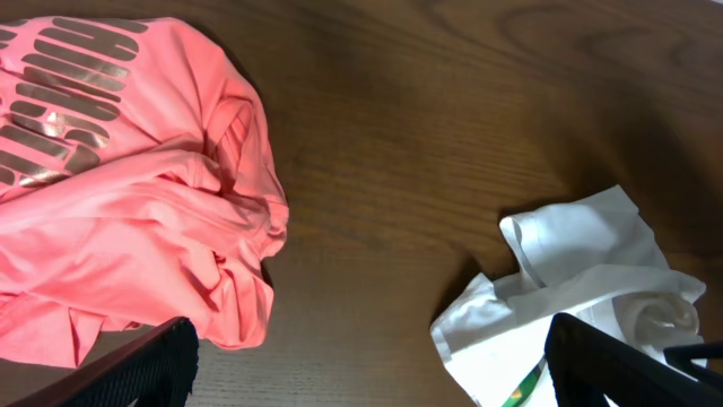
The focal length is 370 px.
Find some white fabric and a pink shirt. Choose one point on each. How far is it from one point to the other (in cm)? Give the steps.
White fabric: pixel (595, 275), depth ≈ 32.4 cm
Pink shirt: pixel (137, 241), depth ≈ 24.3 cm
Offset in the image plane ≈ 36.0 cm
Depth offset = 32.4 − 24.3 = 8.1 cm
Distance = √(offset in the image plane² + depth offset²) = √(36.0² + 8.1²) = 36.9 cm
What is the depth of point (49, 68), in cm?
24.5
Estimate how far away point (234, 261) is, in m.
0.26
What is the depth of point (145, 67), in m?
0.26
